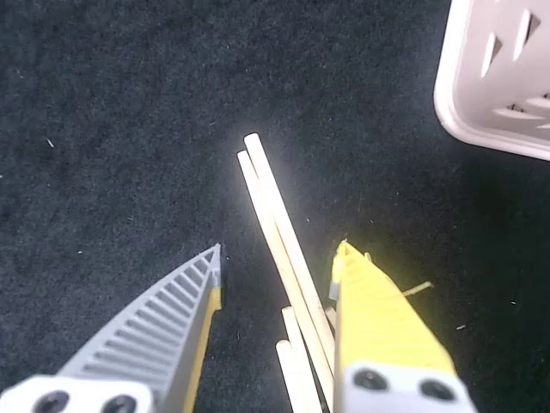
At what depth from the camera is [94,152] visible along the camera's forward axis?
15.8 cm

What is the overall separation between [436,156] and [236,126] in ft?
0.276

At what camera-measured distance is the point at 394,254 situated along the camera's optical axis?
0.162 m

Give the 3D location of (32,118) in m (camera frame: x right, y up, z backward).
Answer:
(-0.093, 0.033, -0.157)

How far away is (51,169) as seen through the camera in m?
0.157

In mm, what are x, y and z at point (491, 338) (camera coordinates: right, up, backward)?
(95, -58, -164)

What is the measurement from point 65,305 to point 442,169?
0.163 meters

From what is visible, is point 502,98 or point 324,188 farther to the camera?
point 324,188

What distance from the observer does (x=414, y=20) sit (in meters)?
0.163

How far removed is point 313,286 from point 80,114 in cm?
11.6

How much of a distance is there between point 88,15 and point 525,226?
0.199 m

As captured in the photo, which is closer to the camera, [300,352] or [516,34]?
[516,34]

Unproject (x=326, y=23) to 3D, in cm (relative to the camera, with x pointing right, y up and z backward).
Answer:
(2.5, 7.3, -16.1)

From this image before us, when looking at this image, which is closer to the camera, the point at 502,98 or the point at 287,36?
the point at 502,98

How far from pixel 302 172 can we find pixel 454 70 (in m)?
0.073

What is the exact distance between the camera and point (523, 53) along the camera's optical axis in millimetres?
120

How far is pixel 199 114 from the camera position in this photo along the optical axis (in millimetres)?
159

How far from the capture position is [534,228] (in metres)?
0.165

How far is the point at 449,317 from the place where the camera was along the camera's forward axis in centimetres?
16.3

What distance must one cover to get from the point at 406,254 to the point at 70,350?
0.466ft

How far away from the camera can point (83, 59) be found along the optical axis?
15.7 centimetres
